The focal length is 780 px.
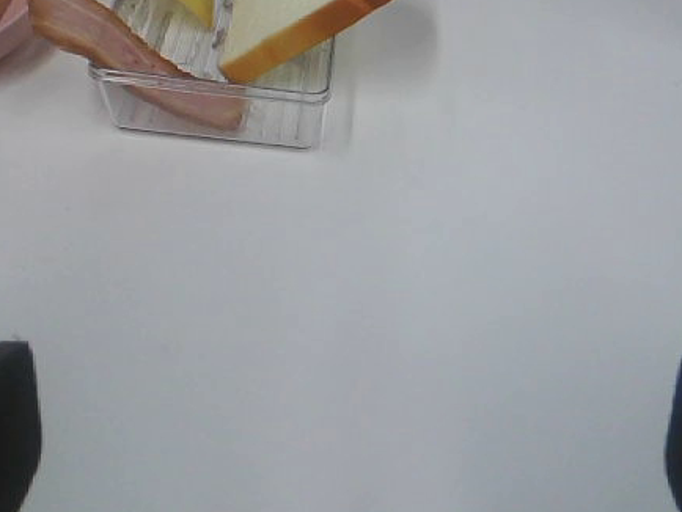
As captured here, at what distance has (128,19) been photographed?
1.539ft

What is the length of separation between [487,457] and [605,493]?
0.05 m

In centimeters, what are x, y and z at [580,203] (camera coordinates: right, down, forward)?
(13.7, -3.0, 44.5)

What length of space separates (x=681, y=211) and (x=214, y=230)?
264mm

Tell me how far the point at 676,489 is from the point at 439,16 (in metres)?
0.46

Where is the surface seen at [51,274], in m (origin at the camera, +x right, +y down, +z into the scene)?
(-0.144, 0.009, 0.399)

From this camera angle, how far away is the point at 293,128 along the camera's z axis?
0.44 meters

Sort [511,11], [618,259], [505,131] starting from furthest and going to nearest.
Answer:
[511,11]
[505,131]
[618,259]

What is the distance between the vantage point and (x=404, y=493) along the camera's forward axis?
0.35m

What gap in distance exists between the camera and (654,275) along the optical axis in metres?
0.42

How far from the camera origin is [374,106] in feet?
1.58

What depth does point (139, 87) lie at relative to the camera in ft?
1.38

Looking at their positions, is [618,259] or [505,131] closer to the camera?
[618,259]

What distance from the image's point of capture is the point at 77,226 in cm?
41.6

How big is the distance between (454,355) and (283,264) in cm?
9.9

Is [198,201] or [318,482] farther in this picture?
[198,201]

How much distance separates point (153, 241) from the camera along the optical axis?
0.41m

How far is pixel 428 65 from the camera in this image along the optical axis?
50.6 centimetres

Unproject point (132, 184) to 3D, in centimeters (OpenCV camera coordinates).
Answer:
(-11.4, -4.0, 43.4)

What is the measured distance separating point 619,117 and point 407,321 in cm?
20.9

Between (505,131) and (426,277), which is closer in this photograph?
(426,277)

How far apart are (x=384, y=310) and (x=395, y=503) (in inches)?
3.73

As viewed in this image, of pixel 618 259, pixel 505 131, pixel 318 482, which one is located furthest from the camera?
pixel 505 131
